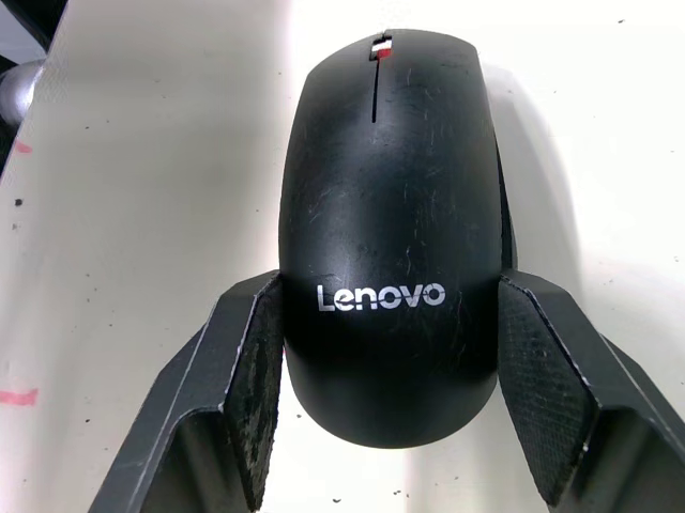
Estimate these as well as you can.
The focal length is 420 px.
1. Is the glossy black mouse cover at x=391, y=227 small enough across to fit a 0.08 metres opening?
yes
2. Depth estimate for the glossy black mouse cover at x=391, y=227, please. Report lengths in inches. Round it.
3 inches
